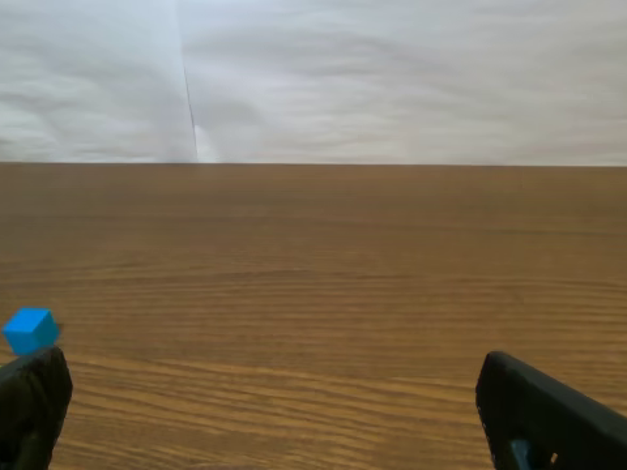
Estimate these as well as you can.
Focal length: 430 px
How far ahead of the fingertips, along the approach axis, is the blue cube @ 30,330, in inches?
7.1 inches
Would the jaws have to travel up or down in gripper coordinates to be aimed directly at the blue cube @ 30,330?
down
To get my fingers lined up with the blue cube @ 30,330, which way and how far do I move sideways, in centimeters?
left 19.0 centimeters
